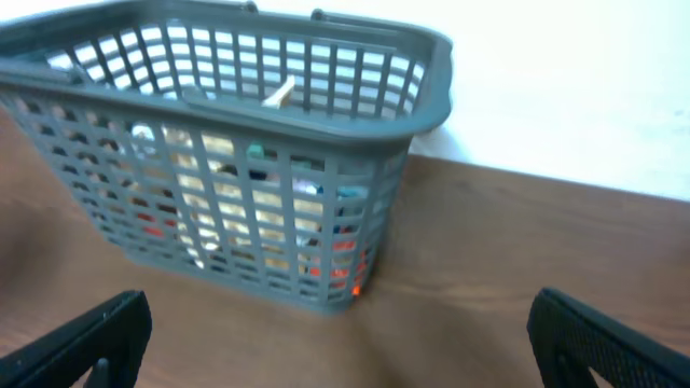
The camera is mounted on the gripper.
Between point x=18, y=36 and point x=38, y=208, the nearer to the camera turns out to be point x=18, y=36.
For point x=456, y=112 versus point x=397, y=161, closer to the camera is point x=397, y=161.
Measured from the camera, point x=251, y=218 is 31 centimetres away.
Along the camera's viewing axis, point x=290, y=233 is 31 centimetres out.
In the real scene, point x=397, y=161 and point x=38, y=208 are separated by 58 centimetres, point to point.
Along the camera's viewing axis, point x=60, y=91 is 26 centimetres out.
Going straight from point x=18, y=36 to point x=456, y=112 covers 62 centimetres.
